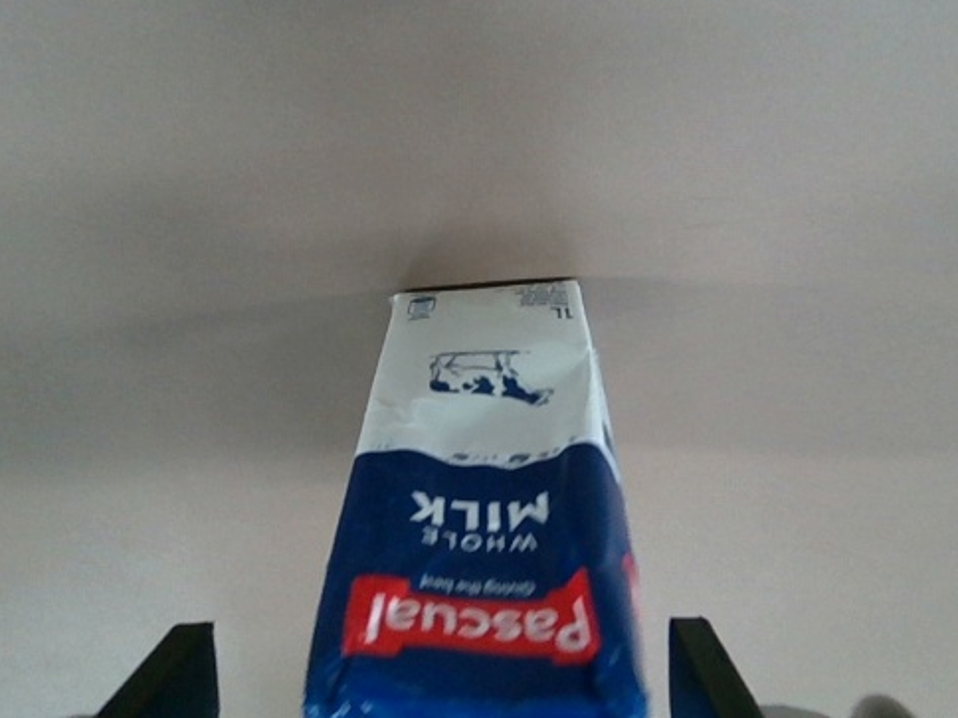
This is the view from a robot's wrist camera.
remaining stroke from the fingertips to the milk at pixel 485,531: 1.3 inches
